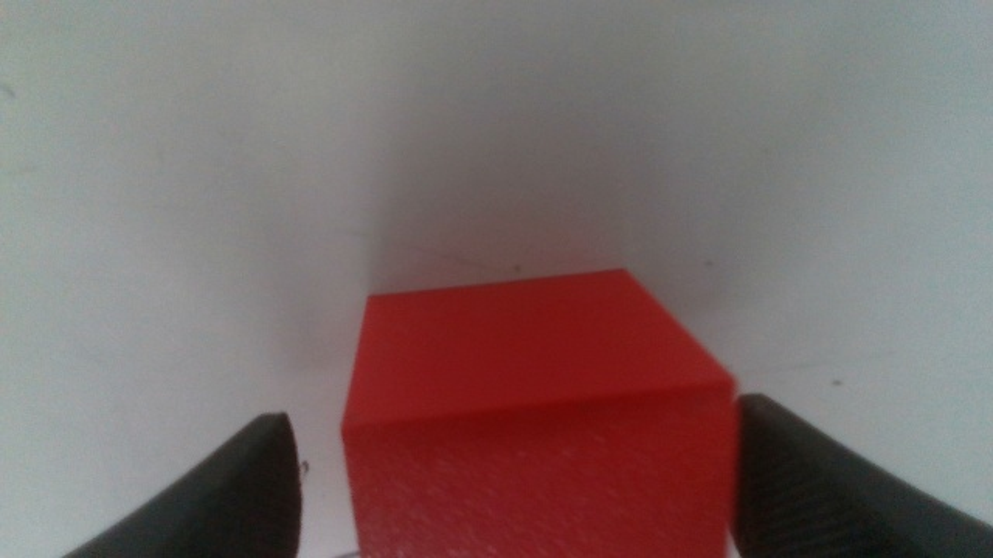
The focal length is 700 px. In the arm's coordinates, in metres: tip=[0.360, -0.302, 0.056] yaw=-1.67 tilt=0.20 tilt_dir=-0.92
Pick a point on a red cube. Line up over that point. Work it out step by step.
Red cube: at (539, 425)
Going straight down, the gripper lands at: (526, 451)
Gap right in the image ≈ -0.003 m
Gap up in the image ≈ 0.017 m
Image right, in the arm's axes = (cos(yaw), sin(yaw)) = (cos(-1.67), sin(-1.67)) = (-0.099, -0.995)
Image up, in the arm's axes = (-sin(yaw), cos(yaw)) = (0.995, -0.099)
Move = gap right * image right + gap up * image up = -0.003 * (-0.099, -0.995) + 0.017 * (0.995, -0.099) = (0.017, 0.001) m
New position = tip + move = (0.360, -0.302) + (0.017, 0.001) = (0.377, -0.301) m
Distance to move = sqrt(0.017^2 + 0.001^2) = 0.017 m
Lined up before moving (within 0.02 m)? 0.017 < 0.02, so yes
